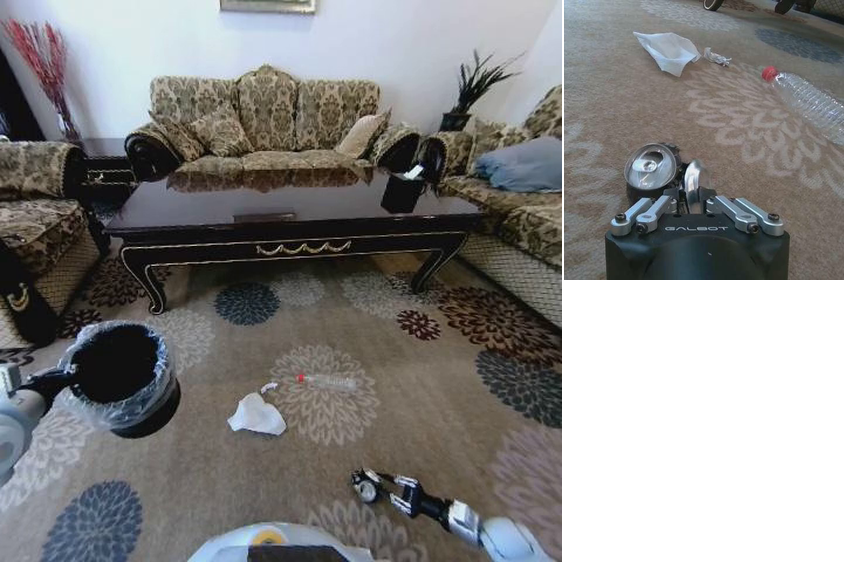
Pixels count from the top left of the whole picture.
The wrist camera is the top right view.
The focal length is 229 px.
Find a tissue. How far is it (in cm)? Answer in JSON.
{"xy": [667, 52], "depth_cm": 53.4}
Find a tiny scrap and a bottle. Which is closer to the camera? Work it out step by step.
Tiny scrap: pixel (718, 56), depth ≈ 59.8 cm
Bottle: pixel (815, 104), depth ≈ 42.5 cm
Comparison: 42.5 < 59.8
Answer: bottle
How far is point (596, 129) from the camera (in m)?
0.318
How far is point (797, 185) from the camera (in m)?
0.308
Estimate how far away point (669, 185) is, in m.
0.205
